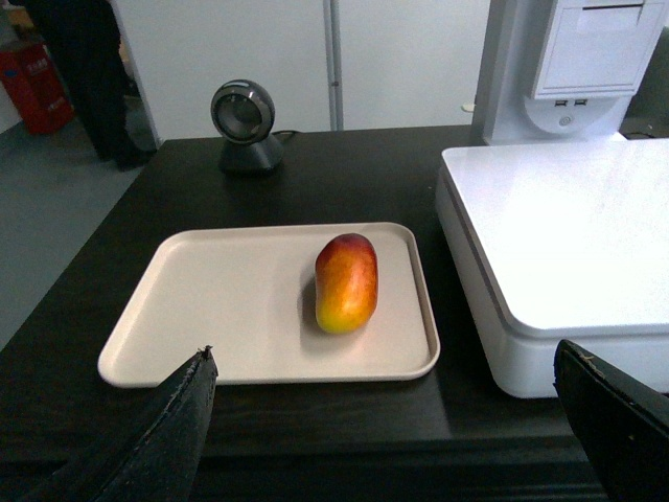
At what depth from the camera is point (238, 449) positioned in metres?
0.320

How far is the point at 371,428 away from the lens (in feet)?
1.069

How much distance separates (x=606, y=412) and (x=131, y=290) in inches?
18.82

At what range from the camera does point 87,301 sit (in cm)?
45.1

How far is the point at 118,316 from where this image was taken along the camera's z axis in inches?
17.01

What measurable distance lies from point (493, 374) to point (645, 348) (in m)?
0.103

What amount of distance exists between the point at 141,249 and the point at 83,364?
0.175m

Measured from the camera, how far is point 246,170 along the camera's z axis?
0.652 m

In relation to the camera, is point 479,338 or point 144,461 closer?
point 144,461

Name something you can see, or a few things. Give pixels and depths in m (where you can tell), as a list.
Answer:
- round grey scanner (248, 126): 0.632 m
- dark red mango (345, 283): 0.375 m
- beige flat tray (231, 303): 0.435 m
- white scale (564, 231)

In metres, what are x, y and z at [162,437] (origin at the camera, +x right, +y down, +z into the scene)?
(-0.034, 0.033, 0.077)

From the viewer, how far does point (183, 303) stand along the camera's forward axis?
439mm

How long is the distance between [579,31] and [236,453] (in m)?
0.538

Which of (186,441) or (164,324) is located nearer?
(186,441)

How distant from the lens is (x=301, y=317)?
1.358ft

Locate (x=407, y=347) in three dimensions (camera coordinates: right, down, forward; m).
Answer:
(0.055, 0.079, 0.379)

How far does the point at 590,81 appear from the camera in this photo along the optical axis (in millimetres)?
490

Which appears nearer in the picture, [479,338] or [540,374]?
[540,374]
